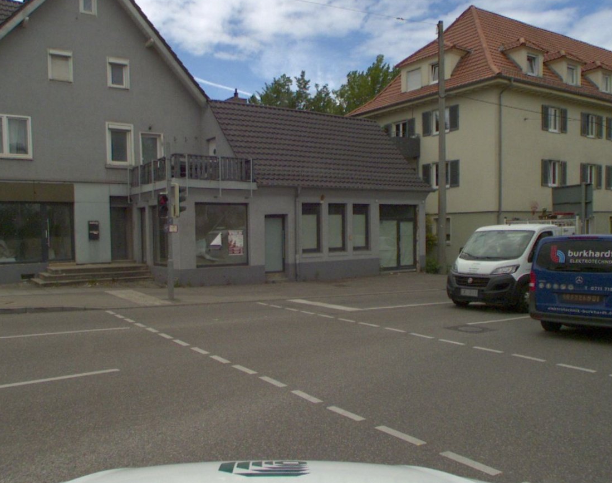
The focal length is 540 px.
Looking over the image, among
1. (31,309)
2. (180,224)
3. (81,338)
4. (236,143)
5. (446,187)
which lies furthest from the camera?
(446,187)

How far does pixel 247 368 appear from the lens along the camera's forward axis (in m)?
7.00

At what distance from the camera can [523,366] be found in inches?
300

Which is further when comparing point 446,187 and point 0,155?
point 446,187

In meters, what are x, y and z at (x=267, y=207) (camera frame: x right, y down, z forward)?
(-1.51, -1.20, 19.42)

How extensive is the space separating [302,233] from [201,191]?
175 inches

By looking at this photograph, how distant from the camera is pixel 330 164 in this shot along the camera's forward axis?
22.6 meters

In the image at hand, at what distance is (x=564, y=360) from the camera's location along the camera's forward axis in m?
8.14

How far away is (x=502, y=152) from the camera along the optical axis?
89.9ft

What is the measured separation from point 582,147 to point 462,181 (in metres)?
8.25

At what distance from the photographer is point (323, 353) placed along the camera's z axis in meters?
8.16

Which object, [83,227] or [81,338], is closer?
[81,338]

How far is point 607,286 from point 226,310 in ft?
25.5

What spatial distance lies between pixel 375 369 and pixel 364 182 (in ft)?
51.1

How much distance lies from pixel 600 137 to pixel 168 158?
2659 cm

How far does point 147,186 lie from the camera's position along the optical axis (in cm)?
1881

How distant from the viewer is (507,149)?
27.7m

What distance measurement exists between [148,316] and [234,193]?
7.80 m

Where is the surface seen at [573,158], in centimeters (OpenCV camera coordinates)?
(1449, -448, 3140)

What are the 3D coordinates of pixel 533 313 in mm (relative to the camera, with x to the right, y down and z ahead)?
(3972, 1267, 9987)

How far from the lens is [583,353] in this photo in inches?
341

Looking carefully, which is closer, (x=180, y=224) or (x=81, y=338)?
(x=81, y=338)

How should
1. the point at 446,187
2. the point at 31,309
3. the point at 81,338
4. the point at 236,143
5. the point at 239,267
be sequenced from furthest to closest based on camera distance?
the point at 446,187 → the point at 236,143 → the point at 239,267 → the point at 31,309 → the point at 81,338
